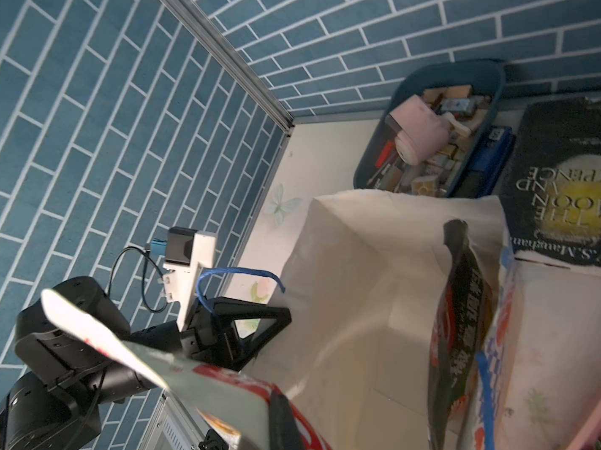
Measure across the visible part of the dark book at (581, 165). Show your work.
Physical span ≈ 22.4 cm
Edges: (581, 98), (581, 271)
Span in pixels = 271 - 98 = 173 px
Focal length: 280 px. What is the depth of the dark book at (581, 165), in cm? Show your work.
Distance = focal length * physical span / span in pixels = 280 * 22.4 / 173 = 36.3 cm
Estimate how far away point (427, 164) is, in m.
0.48
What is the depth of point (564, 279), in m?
0.35
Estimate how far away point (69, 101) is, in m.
0.50
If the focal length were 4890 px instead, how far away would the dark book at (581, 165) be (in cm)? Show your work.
Distance = focal length * physical span / span in pixels = 4890 * 22.4 / 173 = 633.2 cm
